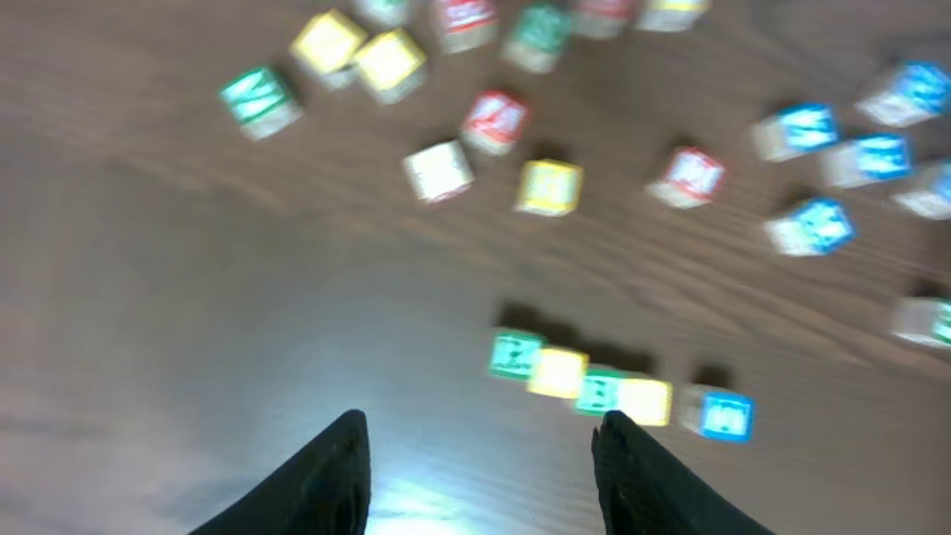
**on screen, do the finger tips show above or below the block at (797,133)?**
Below.

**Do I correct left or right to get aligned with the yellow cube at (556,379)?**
Right.

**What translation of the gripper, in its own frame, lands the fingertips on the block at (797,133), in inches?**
8.8 in to the right, 0.4 in up, 10.8 in forward.

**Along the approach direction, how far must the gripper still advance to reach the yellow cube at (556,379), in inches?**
About 7.3 in.

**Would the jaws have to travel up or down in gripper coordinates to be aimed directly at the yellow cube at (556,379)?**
Down.

